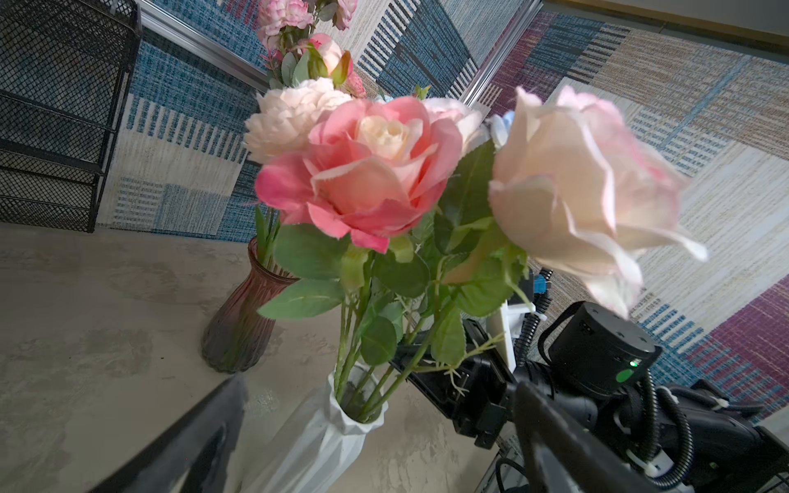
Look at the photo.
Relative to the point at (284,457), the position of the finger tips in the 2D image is higher.
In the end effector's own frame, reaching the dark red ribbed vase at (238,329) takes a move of 21 centimetres left, 22 centimetres down and 27 centimetres forward.
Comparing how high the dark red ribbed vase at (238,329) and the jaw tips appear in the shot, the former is higher.
